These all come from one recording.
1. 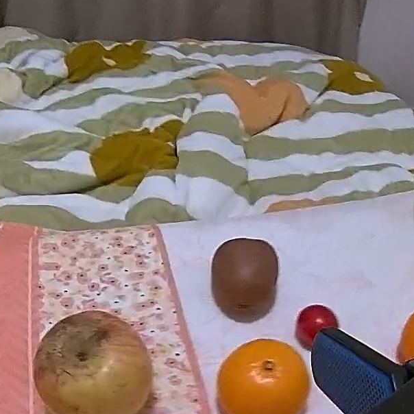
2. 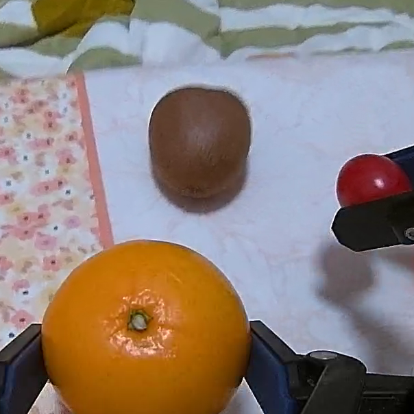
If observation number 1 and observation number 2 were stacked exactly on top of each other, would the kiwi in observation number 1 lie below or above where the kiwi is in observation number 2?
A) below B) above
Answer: A) below
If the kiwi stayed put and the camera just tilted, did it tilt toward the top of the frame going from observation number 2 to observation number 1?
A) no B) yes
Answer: B) yes
